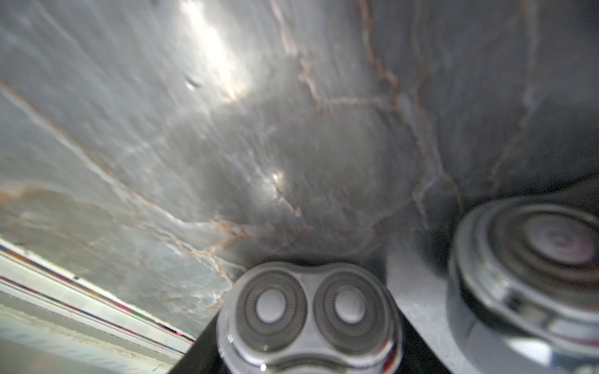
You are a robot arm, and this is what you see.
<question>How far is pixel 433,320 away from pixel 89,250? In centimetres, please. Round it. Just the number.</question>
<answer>16</answer>
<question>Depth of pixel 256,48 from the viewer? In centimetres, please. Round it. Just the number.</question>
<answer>4</answer>
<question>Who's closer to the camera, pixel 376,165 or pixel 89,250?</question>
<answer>pixel 376,165</answer>
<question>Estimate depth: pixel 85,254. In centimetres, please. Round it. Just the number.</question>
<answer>8</answer>
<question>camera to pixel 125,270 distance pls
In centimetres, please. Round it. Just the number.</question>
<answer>9</answer>
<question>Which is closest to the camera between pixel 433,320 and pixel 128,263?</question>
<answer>pixel 128,263</answer>
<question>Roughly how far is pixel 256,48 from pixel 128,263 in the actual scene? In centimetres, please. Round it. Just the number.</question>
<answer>9</answer>
